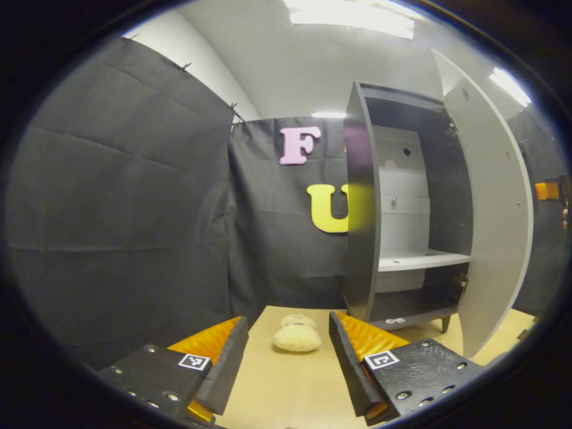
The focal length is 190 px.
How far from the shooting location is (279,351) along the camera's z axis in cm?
46.8

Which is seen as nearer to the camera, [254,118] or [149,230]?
[149,230]

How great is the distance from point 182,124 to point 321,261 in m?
1.139

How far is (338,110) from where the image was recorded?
2578mm

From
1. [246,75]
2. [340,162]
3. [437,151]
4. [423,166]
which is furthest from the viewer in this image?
[246,75]

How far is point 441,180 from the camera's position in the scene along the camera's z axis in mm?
580

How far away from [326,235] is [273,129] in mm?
942

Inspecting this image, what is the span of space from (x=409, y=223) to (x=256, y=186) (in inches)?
34.85

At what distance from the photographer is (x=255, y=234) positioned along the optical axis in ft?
3.546

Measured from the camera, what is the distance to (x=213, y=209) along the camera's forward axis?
1005mm

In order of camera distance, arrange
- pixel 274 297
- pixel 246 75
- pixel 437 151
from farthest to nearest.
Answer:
1. pixel 246 75
2. pixel 274 297
3. pixel 437 151

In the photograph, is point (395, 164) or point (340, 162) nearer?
point (395, 164)

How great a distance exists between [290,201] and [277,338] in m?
0.838

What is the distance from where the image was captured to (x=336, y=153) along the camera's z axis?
1.197 meters

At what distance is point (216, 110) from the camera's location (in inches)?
42.20

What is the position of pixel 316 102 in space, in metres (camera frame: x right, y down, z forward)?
(0.468, -1.952, 2.424)

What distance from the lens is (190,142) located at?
0.861 m

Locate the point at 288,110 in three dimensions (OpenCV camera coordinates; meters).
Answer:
(0.052, -1.948, 2.717)

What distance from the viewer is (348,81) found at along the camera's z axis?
182.6 centimetres

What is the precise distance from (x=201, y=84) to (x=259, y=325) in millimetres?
1553

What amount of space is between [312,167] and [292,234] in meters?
0.501

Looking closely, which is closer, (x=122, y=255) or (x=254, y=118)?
(x=122, y=255)

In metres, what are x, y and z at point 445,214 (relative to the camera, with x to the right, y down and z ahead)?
(0.631, -0.001, 0.559)
